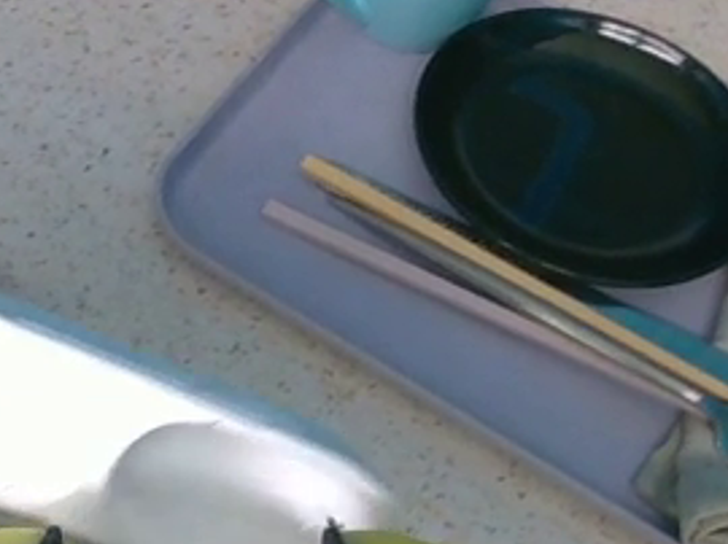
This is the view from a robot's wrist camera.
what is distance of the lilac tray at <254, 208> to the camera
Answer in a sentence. The distance between the camera and the lilac tray at <254, 208> comes out to 439 millimeters.
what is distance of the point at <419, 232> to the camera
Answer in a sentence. The distance between the camera and the point at <419, 232> comes out to 436 millimeters.
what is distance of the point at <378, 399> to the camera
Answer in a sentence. The distance between the camera and the point at <378, 399> comes out to 410 millimeters.
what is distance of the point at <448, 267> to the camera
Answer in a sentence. The distance between the camera and the point at <448, 267> comes out to 434 millimeters.
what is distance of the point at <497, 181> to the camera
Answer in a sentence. The distance between the camera and the point at <497, 181> comes out to 455 millimeters.
